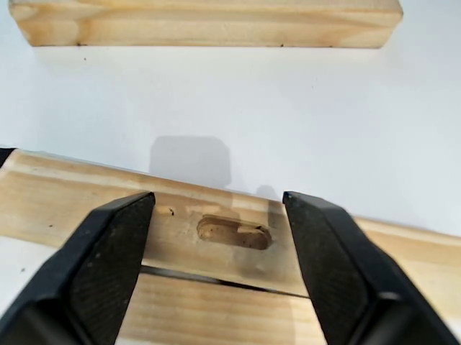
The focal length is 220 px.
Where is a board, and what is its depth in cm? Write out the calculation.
Location: (266, 23)
Endpoints: (17, 23), (397, 23)
Size in pixels = 397 − 17 = 380 px
Physical size ≈ 25.7 cm
Depth = focal length × physical size / size in pixels = 220 × 25.7 / 380 = 14.9 cm
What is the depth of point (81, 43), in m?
0.151
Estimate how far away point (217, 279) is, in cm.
9.8
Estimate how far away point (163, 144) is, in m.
0.132
